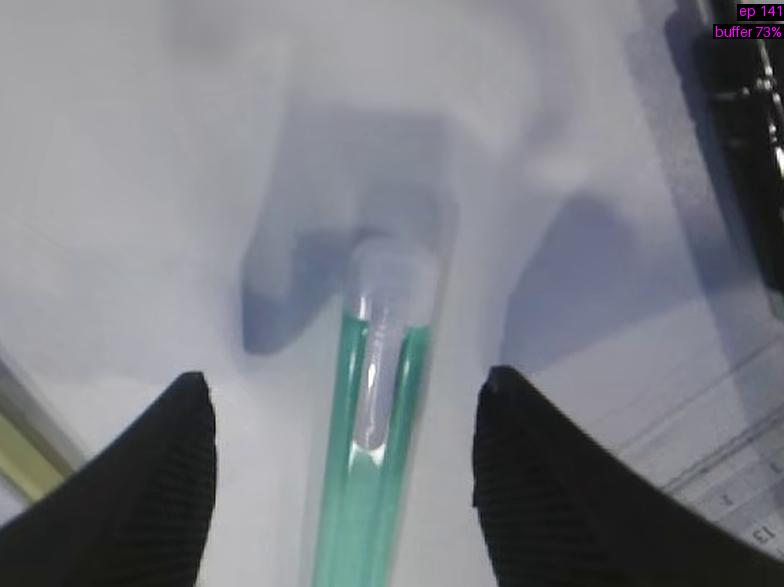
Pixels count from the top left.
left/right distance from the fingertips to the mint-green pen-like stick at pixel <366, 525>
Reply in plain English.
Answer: The lateral offset of the mint-green pen-like stick at pixel <366, 525> from the gripper fingertips is 5 mm to the right.
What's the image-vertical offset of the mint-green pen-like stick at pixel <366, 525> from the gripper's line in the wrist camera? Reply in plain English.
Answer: In the wrist camera image, the vertical offset of the mint-green pen-like stick at pixel <366, 525> from the gripper's pointing line is 35 mm down.
